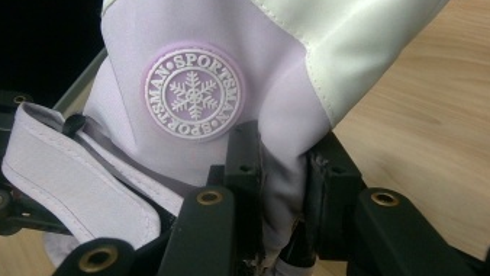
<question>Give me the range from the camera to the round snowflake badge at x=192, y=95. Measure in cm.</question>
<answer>approximately 8.7 cm</answer>
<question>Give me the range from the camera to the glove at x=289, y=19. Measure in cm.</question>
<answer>approximately 7.8 cm</answer>
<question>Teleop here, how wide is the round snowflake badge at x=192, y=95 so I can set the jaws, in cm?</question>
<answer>approximately 2.7 cm</answer>
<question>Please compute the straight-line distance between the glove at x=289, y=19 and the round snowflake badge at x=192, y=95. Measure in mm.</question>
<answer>approximately 32 mm</answer>
